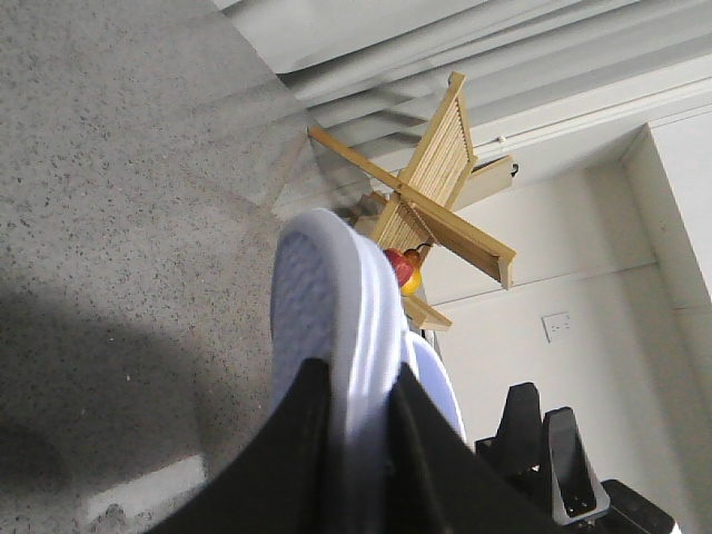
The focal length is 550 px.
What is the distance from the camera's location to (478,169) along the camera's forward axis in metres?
1.486

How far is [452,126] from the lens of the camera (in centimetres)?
97.2

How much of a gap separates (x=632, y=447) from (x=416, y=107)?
50.55 inches

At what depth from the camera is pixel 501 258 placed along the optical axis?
2.704ft

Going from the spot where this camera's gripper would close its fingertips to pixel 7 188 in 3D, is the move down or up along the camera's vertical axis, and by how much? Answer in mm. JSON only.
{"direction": "up", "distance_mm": 63}

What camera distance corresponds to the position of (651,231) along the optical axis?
1632mm

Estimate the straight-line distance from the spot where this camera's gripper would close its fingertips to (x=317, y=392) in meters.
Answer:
0.022

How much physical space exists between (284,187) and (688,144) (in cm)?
117.2

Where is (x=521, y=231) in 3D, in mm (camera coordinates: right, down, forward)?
(537, -42, 1792)

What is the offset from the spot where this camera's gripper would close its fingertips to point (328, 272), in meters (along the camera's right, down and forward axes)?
(-0.006, -0.027, 0.002)

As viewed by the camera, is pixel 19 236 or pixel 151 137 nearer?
pixel 19 236

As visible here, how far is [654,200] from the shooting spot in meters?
1.548

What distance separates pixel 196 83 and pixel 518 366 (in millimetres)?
1499

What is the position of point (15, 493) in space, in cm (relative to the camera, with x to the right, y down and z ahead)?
(-15.6, 11.4, 25.2)

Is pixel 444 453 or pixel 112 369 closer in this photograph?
pixel 444 453

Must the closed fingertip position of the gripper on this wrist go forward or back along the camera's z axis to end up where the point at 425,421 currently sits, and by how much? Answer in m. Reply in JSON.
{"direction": "back", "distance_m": 0.028}

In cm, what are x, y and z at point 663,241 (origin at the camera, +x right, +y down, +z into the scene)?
(87.2, -0.8, 157.2)

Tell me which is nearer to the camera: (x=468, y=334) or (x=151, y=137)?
(x=151, y=137)

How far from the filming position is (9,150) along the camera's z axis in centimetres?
30.0

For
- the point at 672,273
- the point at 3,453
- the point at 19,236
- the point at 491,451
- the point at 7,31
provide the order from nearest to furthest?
the point at 3,453 → the point at 19,236 → the point at 7,31 → the point at 491,451 → the point at 672,273

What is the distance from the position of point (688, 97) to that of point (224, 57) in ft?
3.754

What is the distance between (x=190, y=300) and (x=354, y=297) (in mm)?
358

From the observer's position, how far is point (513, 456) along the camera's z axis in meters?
0.413

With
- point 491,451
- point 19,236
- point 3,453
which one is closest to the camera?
point 3,453

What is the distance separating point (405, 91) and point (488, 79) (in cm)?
16.4

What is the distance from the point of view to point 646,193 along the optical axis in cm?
158.4

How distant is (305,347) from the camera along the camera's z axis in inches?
4.87
